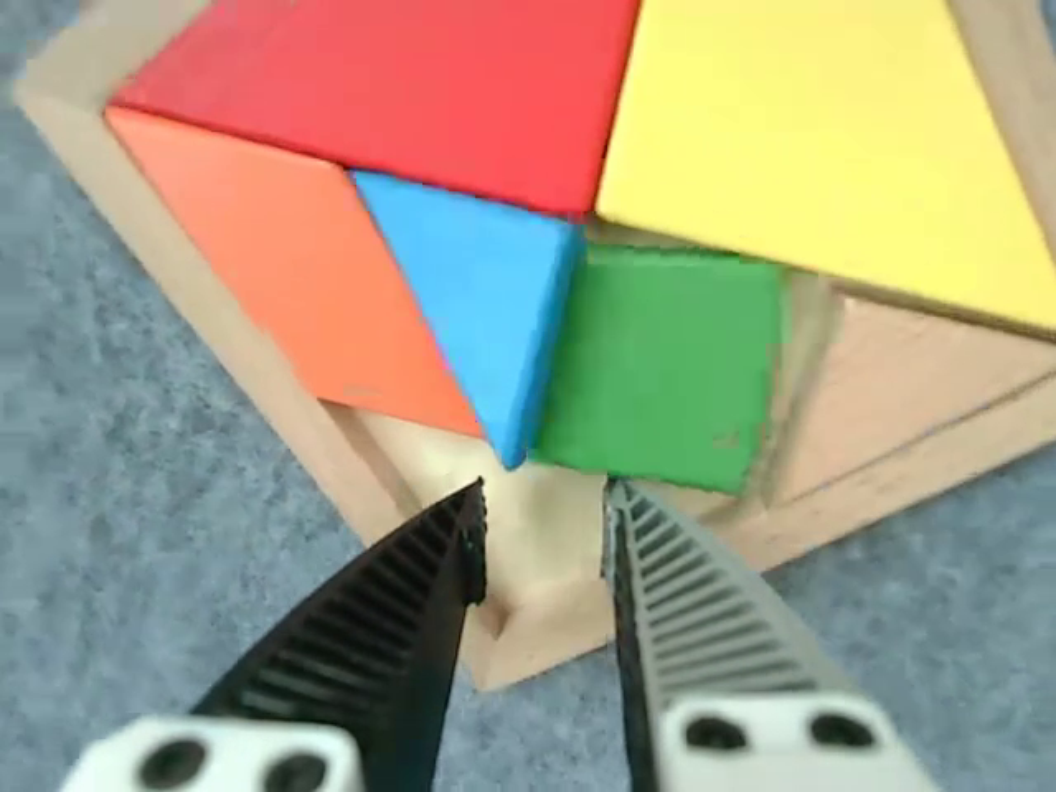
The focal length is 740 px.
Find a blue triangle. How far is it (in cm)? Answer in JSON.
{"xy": [480, 281], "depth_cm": 10.7}
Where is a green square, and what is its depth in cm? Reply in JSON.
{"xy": [660, 365], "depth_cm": 10.9}
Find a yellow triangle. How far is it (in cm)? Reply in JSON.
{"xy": [825, 149], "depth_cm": 9.8}
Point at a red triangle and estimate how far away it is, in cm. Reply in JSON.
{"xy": [398, 84], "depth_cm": 10.0}
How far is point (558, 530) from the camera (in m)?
0.129
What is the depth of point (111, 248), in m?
0.123
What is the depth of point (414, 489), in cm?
12.9
